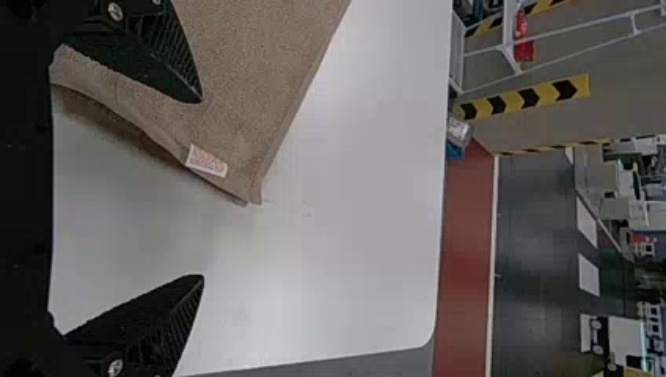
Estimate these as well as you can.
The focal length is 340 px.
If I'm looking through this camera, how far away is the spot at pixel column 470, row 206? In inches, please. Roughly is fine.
100

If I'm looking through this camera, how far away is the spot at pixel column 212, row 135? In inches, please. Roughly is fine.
10

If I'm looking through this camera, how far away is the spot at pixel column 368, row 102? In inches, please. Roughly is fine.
16

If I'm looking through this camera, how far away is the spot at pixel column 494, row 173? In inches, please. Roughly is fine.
117

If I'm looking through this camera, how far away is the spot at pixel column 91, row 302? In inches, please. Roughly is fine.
8

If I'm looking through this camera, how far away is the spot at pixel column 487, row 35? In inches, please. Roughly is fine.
94

